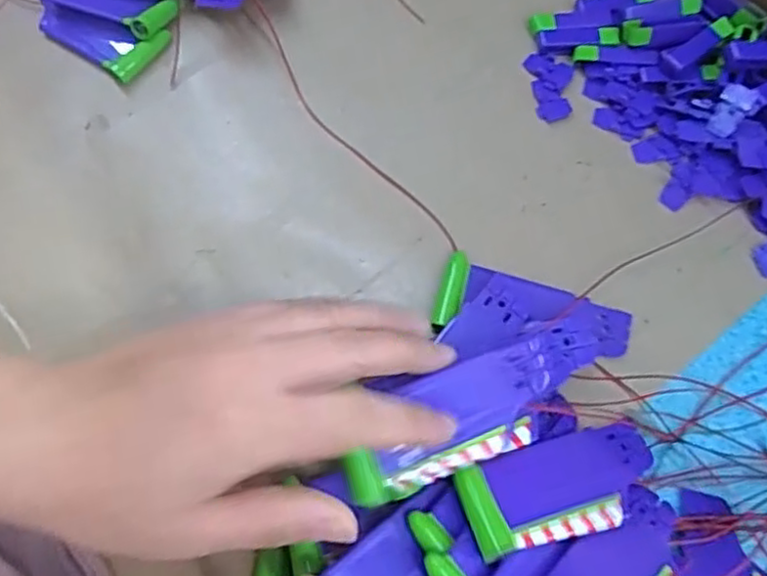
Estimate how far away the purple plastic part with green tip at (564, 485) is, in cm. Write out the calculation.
Edges: (466, 520), (651, 461)
Real span ≈ 7.9 cm
Span in the image = sqrt((651 - 466)^2 + (520 - 461)^2) = 194 px
Focal length ≈ 680 px
Depth = focal length * real span / span in the image = 680 * 7.9 / 194 = 27.7 cm
